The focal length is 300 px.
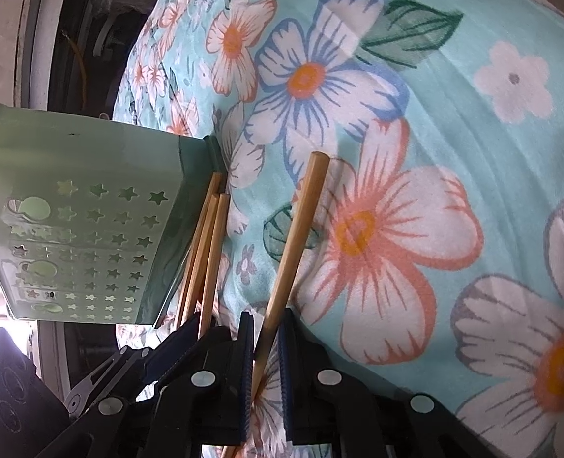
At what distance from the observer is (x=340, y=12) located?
0.256ft

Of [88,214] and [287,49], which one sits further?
[88,214]

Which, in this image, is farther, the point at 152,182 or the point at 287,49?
the point at 152,182

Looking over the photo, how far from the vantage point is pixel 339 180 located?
0.301 ft

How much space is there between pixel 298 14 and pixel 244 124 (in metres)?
0.058

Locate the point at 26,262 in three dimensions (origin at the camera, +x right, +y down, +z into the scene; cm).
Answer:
(-16.5, 1.9, 14.4)

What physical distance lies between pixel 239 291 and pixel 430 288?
0.093 metres

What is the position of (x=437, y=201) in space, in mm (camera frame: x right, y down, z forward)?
(38, -7, 66)

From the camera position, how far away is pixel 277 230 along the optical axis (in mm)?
117

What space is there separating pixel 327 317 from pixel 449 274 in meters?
0.044

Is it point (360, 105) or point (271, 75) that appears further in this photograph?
point (271, 75)

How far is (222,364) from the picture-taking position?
0.089 m

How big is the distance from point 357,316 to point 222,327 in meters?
0.090

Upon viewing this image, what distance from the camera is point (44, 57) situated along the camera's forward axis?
1.004 feet

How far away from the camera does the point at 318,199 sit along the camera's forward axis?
3.78 inches

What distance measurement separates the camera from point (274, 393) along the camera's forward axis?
0.373 feet

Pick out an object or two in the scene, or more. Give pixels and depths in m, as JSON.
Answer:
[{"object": "single chopstick", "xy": [296, 237], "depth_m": 0.099}]

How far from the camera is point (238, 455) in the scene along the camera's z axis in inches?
5.23
